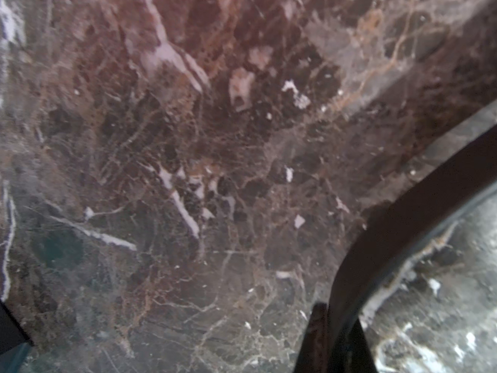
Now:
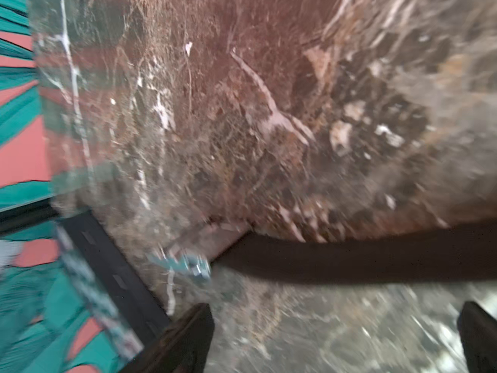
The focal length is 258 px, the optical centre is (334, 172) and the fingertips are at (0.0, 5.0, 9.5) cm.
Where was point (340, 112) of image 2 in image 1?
[244, 56]
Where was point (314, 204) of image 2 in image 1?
[202, 169]
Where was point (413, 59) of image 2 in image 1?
[331, 6]
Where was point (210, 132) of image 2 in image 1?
[75, 57]
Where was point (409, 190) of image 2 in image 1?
[310, 162]
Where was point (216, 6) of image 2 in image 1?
out of view
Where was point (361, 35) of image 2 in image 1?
out of view
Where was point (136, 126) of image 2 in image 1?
out of view
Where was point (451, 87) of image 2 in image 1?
[367, 47]
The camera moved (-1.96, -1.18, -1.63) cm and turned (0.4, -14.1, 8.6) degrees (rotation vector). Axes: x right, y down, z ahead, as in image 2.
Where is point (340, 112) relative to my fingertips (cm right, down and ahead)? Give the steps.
In image 1: (244, 56)
Lens distortion: small
Without the rotation = (244, 56) rotated by (-0.4, 14.1, -8.6) degrees = (296, 74)
Disparity in x = 296 - 340 = -44 px
Pixels from centre = 296 - 334 = -38 px
Depth = (focal length * move right - pixels from centre * move ahead) / disparity = (258 * (-1.96) - (-38) * (-1.63)) / (-44) = (-505.68 - 61.94) / (-44) = -567.62 / (-44) = 12.9 cm
Right of the camera ≈ 0.3 cm
Down from the camera ≈ -2.8 cm
Offset = (right, down, depth) - fingertips = (0.3, -2.8, 12.9) - (0.0, 5.0, 9.5) = (0.3, -7.8, 3.4) cm
Between the fingers? no
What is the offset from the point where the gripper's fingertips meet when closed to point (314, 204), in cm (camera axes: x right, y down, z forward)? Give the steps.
In image 1: (202, 169)
Lens distortion: small
Without the rotation = (202, 169) rotated by (-0.4, 14.1, -8.6) degrees = (275, 185)
Disparity in x = 275 - 314 = -39 px
Pixels from centre = 275 - 334 = -59 px
Depth = (focal length * move right - pixels from centre * move ahead) / disparity = (258 * (-1.96) - (-59) * (-1.63)) / (-39) = (-505.68 - 96.17) / (-39) = -601.85 / (-39) = 15.4 cm
Right of the camera = (x - centre x) * depth / focal length = (314 - 334) * 15.4 / 258 = -1.2 cm
Down from the camera = (y - centre y) * depth / focal length = (204 - 172) * 15.4 / 258 = 1.9 cm
Offset = (right, down, depth) - fingertips = (-1.2, 1.9, 15.4) - (0.0, 5.0, 9.5) = (-1.2, -3.1, 5.9) cm
Between the fingers? no
